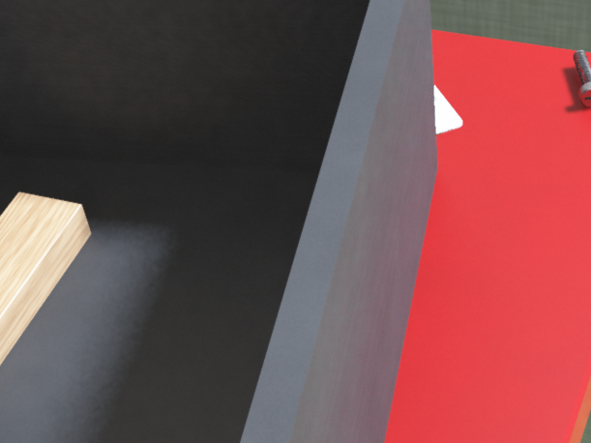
line length the bolt near [589, 87] to pixel [586, 38] ... 17.4 inches
distance to pixel [586, 38] minus distance to pixel [566, 98] ... 16.1 inches
camera-to-bolt near [589, 87] distance ... 20.6 inches
d(pixel [331, 242], pixel [191, 248]) ... 7.1 inches
pixel [411, 329] z distance from camera ... 17.8 inches
pixel [385, 41] depth value ... 15.0 inches
farther from viewpoint pixel [420, 282] vs pixel [331, 242] ... pixel [420, 282]
pixel [191, 248] range from camera ... 19.4 inches
